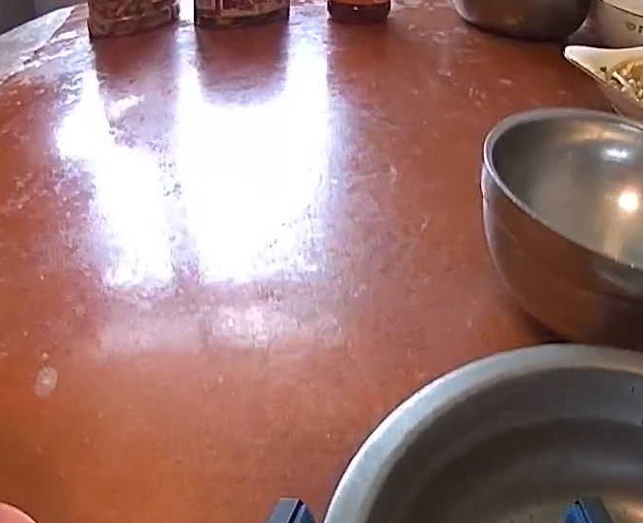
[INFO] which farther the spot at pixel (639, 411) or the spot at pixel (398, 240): The spot at pixel (398, 240).
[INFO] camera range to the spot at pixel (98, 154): 34.2 centimeters.
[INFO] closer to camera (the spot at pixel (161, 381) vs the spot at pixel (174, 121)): The spot at pixel (161, 381).
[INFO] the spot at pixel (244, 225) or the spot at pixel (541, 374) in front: The spot at pixel (541, 374).
